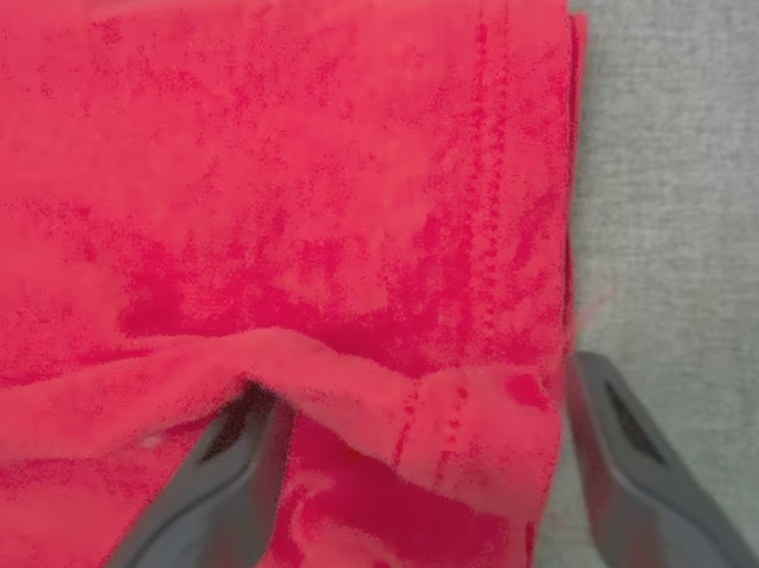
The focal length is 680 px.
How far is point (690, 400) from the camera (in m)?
0.131
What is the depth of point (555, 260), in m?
0.132
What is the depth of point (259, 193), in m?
0.140
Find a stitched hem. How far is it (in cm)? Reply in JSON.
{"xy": [530, 160], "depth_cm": 13.2}
